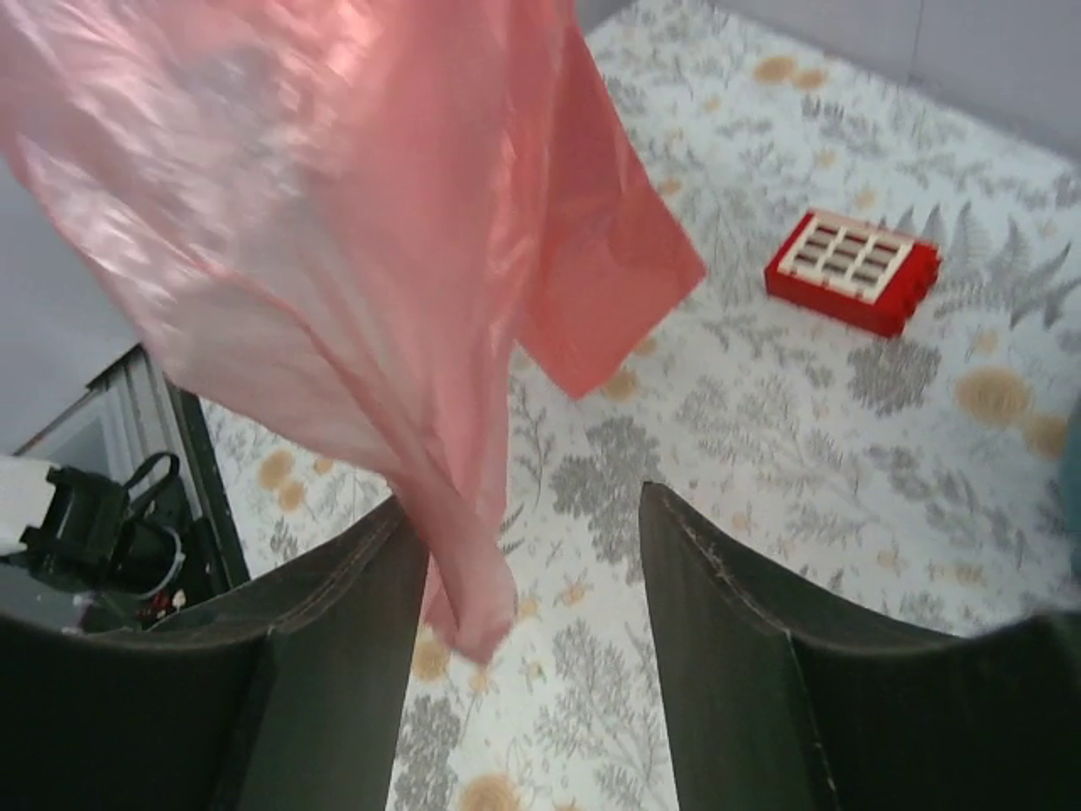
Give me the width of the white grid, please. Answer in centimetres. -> 7.2
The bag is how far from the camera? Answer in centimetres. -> 14.4
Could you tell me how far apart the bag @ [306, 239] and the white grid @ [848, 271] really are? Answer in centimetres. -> 41.8
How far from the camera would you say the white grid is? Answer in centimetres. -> 46.1
